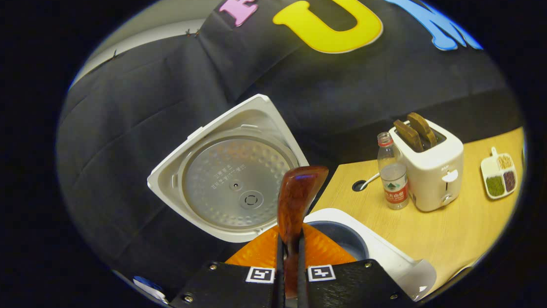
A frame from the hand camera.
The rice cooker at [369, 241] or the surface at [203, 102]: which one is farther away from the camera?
The surface at [203, 102], I'd say.

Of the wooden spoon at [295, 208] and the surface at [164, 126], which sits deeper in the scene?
the surface at [164, 126]

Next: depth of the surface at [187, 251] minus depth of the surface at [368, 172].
By about 0.099 meters.

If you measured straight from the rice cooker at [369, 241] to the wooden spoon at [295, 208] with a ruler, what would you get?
Somewhere around 0.155 meters.

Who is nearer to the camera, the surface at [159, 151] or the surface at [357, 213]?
That would be the surface at [357, 213].

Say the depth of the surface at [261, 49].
Around 0.492 meters.

